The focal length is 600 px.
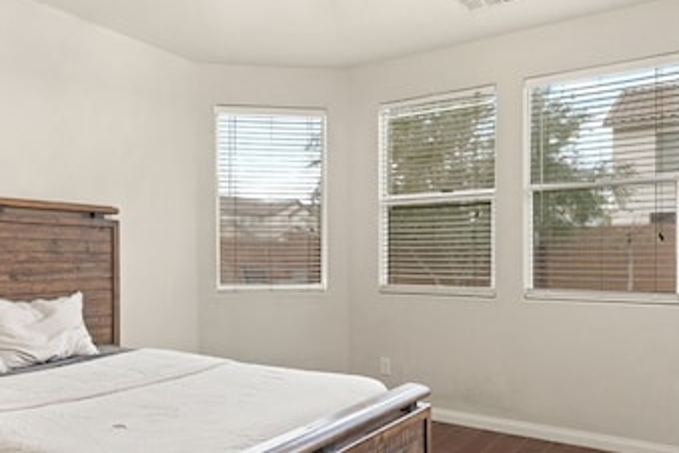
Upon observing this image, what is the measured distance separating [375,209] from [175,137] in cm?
163

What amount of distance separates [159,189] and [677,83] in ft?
11.0

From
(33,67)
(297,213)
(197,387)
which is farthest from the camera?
(297,213)

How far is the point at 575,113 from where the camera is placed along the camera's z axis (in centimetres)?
415

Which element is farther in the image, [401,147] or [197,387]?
[401,147]

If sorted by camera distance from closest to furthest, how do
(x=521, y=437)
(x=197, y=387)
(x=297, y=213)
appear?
(x=197, y=387) → (x=521, y=437) → (x=297, y=213)

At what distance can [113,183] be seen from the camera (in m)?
3.92

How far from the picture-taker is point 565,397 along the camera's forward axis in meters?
4.03

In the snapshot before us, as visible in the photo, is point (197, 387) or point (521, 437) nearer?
point (197, 387)

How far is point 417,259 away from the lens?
467 cm

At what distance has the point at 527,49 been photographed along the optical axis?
4282 millimetres

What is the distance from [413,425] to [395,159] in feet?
8.66

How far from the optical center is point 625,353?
3.87 metres

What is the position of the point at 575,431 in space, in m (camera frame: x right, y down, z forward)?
(1.50, 1.33, 3.99)

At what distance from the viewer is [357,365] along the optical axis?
481 cm

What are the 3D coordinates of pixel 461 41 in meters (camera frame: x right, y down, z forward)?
(0.83, -1.28, 4.45)

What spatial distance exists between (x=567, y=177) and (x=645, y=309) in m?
0.95

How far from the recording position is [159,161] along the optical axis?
4.27 meters

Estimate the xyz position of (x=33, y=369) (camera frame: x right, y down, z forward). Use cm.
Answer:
(-152, 71, 279)

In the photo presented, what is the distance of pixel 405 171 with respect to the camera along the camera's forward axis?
15.6 ft

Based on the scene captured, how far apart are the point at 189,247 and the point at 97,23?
165 centimetres

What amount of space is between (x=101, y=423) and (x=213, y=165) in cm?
296

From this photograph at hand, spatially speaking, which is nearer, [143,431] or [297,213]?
[143,431]
